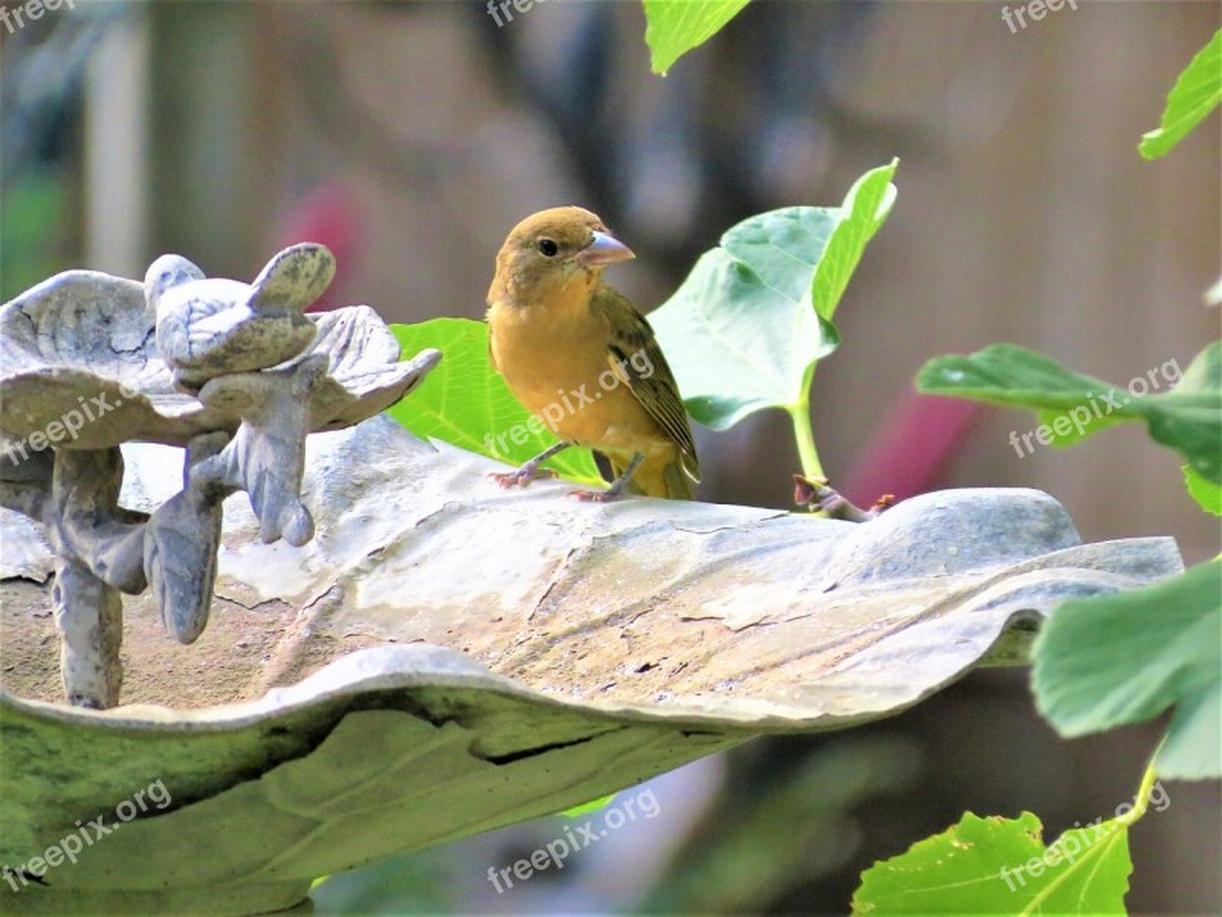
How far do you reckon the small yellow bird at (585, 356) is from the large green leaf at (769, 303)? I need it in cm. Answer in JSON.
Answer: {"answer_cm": 26.0}
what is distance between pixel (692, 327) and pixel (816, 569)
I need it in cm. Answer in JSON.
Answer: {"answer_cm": 16.1}
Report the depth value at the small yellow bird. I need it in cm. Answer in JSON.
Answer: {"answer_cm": 108.9}
